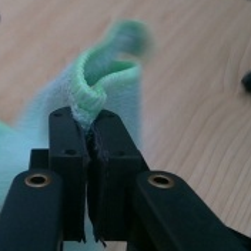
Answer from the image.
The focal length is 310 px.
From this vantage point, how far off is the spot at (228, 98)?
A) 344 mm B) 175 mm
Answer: A) 344 mm
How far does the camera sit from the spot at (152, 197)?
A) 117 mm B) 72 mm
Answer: B) 72 mm
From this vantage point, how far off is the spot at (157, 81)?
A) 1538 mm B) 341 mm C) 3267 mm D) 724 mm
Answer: B) 341 mm
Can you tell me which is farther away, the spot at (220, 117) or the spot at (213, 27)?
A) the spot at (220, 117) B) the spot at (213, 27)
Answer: B) the spot at (213, 27)
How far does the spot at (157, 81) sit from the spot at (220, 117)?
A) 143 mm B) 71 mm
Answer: B) 71 mm
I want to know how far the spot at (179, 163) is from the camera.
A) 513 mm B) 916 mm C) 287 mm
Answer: C) 287 mm
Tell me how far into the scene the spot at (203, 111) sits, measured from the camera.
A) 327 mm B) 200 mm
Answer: A) 327 mm
